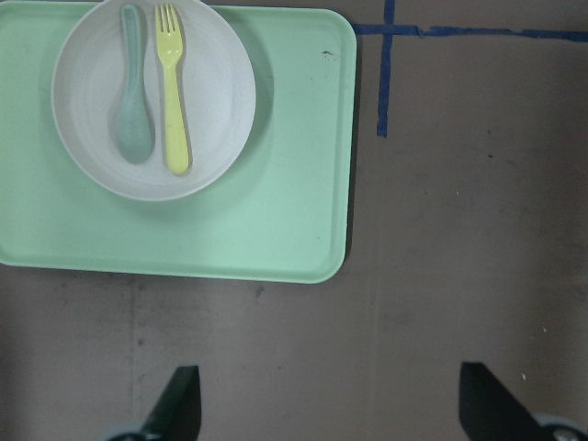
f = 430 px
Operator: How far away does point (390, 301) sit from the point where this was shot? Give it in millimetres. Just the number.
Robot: 437
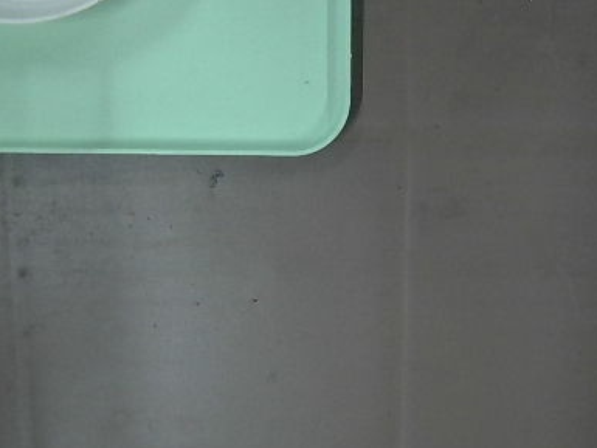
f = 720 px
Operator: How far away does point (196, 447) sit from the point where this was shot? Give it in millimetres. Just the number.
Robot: 483
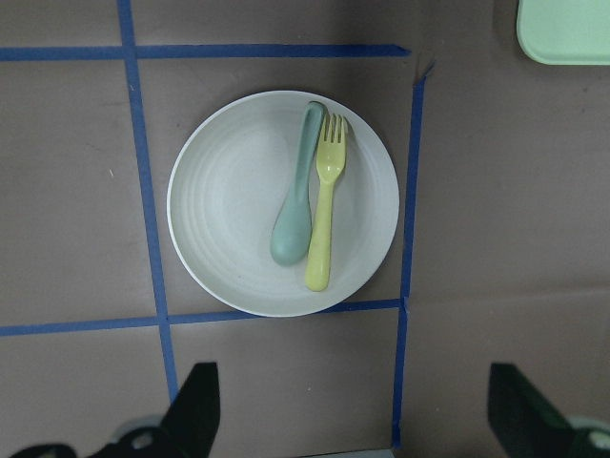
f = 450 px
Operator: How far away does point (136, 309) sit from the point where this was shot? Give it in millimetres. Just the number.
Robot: 424
